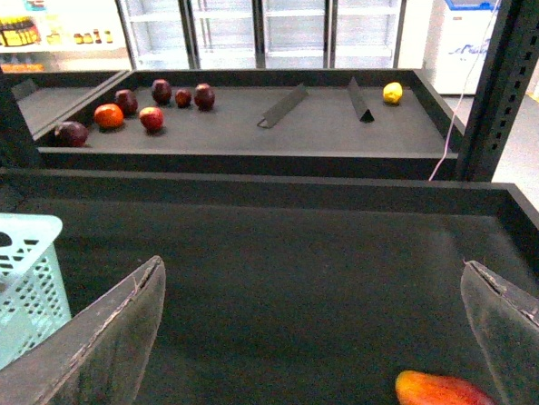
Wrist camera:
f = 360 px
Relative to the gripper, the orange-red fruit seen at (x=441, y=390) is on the right.
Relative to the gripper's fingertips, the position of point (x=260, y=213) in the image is higher.
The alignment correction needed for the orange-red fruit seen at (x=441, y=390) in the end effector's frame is 182 mm right and 354 mm down.
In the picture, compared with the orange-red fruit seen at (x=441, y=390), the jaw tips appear higher.
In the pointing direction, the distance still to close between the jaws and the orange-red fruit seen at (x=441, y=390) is 178 mm.
